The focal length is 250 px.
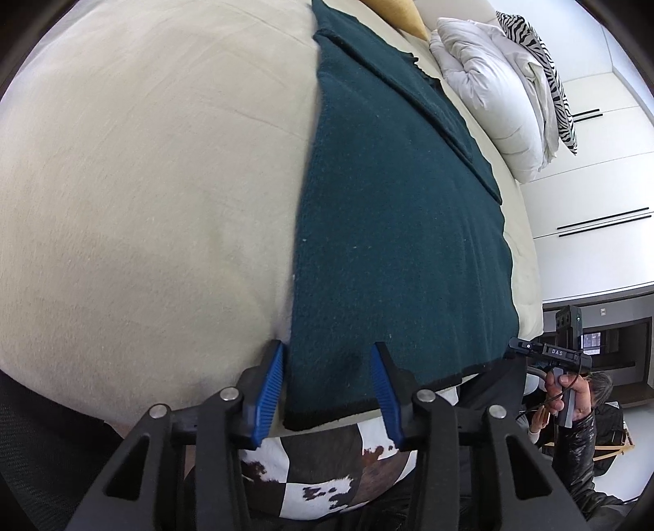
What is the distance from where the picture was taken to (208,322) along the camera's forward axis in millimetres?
94

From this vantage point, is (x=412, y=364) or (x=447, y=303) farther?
(x=447, y=303)

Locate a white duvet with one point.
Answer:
[490, 90]

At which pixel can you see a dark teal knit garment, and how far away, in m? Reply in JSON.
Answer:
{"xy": [392, 228], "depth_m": 0.174}

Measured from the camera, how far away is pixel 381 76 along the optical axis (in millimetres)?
217

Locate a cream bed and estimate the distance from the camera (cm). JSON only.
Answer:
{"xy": [143, 184], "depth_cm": 8.1}

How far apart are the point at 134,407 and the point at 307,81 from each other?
0.755 ft

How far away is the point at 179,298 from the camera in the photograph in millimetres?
88

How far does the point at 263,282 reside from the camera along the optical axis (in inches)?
4.42

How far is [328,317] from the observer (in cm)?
12.8

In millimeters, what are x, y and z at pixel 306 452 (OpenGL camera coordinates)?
(-17, -138, -160)

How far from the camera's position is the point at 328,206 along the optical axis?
137mm

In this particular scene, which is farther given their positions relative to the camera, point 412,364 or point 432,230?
point 432,230

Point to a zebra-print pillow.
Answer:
(548, 69)

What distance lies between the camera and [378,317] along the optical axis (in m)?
0.15

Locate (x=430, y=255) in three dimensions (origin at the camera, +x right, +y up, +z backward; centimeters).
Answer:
(8.9, 1.9, -20.5)

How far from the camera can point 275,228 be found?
4.72 inches

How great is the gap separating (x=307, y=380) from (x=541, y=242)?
1.94 meters

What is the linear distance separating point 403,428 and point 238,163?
0.13 meters

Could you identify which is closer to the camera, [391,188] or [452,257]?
[391,188]

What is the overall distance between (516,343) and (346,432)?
0.38 metres
